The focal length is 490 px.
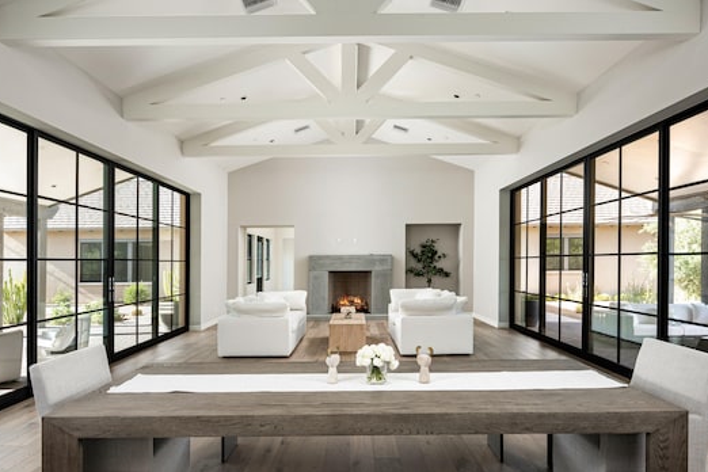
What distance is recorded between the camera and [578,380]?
238 cm

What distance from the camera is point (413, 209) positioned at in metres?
10.2

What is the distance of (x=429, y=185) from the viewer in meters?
10.2

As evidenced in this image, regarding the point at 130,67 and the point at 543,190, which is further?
the point at 543,190

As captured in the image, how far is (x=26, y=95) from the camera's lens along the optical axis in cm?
375

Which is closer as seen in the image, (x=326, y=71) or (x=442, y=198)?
(x=326, y=71)

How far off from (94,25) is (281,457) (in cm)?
312

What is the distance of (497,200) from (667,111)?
464cm

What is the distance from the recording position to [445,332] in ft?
19.2

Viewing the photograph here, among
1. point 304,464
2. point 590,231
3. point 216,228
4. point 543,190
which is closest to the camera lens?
point 304,464

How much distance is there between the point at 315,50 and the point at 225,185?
16.6 ft

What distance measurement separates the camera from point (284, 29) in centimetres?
343

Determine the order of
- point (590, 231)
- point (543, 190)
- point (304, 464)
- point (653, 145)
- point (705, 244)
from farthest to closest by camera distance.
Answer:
1. point (543, 190)
2. point (590, 231)
3. point (653, 145)
4. point (705, 244)
5. point (304, 464)

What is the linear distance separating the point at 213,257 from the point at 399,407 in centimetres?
755

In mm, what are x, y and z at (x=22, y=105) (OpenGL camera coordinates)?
(-2529, 997, -3711)

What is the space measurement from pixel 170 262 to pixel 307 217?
3.45 m

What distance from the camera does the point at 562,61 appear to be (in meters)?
4.93

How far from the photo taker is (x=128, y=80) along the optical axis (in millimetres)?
5062

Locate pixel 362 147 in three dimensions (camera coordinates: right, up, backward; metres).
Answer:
(0.14, 1.39, -7.70)

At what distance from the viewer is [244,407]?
1.92m

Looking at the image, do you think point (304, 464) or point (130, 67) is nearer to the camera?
point (304, 464)

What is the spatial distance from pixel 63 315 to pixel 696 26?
5799 millimetres

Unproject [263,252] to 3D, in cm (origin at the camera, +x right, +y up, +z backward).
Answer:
(-239, -45, -1287)
